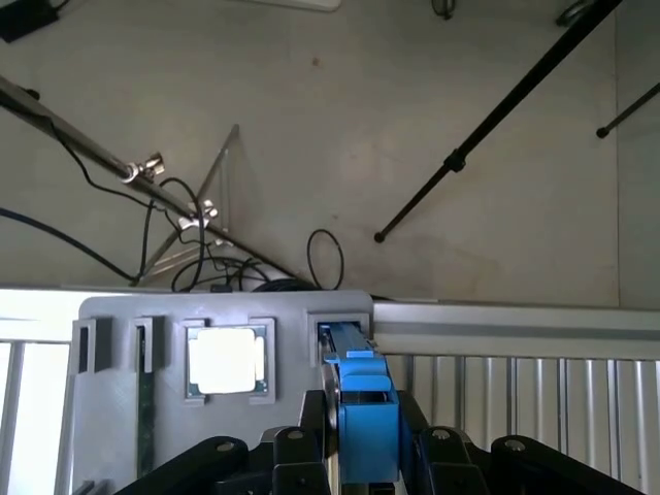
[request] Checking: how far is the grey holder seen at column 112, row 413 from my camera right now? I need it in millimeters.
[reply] 274 mm
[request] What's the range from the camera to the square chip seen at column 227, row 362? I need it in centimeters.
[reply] 27.3 cm
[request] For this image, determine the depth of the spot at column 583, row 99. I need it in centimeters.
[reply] 127.8 cm
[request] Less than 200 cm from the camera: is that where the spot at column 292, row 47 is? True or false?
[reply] true
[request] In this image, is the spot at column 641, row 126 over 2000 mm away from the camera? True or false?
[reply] false
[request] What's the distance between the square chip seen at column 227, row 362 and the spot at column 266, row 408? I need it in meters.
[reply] 0.044 m
